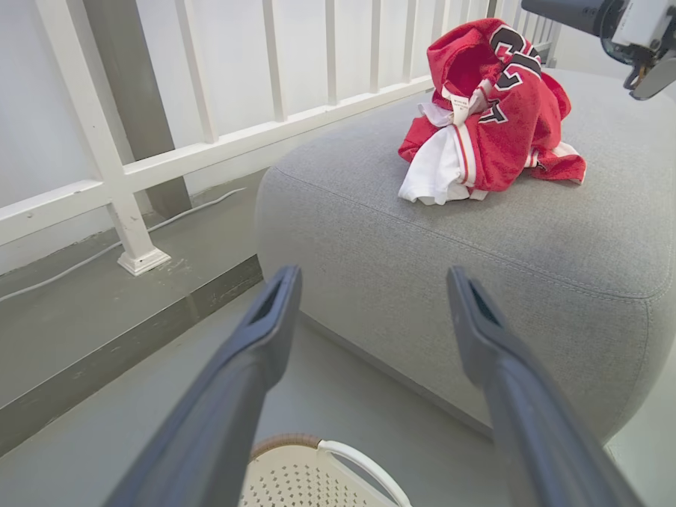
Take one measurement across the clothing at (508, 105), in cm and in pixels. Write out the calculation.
Physical size ≈ 17.2 cm
Endpoints: (414, 120), (566, 96)
Apparent size = √((566 − 414)² + (120 − 96)²) = 154 px
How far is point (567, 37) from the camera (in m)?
2.07
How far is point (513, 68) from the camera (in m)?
0.35
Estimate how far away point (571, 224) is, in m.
0.37
